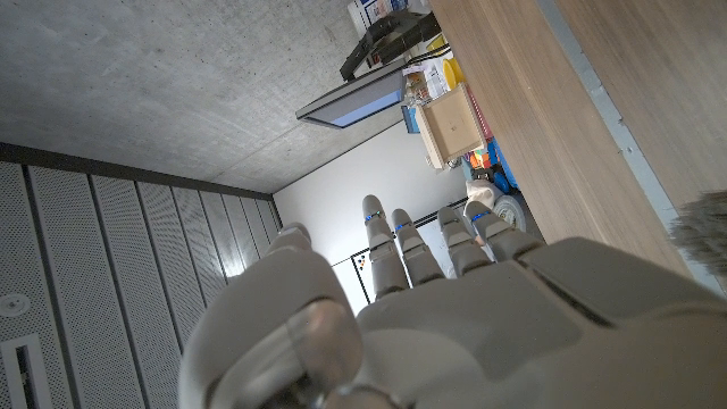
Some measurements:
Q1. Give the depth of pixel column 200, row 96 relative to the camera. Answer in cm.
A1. 119.2

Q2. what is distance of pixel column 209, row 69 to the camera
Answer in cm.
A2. 108.6

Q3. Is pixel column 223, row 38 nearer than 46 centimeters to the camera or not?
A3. no

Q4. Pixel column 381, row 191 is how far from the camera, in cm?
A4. 239.2

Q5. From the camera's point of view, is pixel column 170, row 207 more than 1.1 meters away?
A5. yes

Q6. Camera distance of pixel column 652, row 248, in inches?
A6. 9.3

